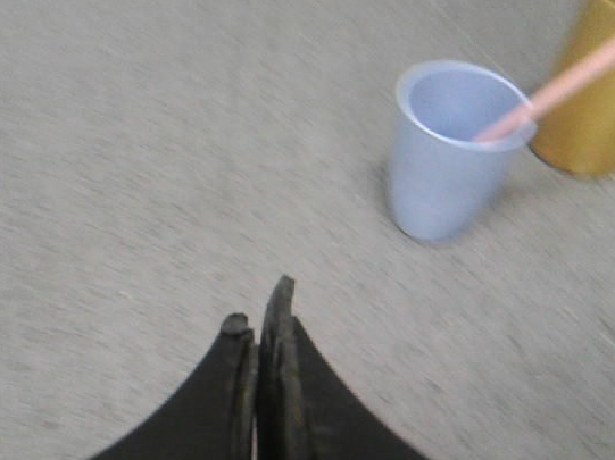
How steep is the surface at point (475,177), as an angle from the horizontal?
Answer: 84 degrees
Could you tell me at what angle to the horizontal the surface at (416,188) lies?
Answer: 83 degrees
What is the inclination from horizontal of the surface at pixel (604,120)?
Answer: 89 degrees
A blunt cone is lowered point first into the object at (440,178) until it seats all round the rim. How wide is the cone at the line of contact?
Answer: 0.07 metres
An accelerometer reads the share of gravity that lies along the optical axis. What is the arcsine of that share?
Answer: 51 degrees
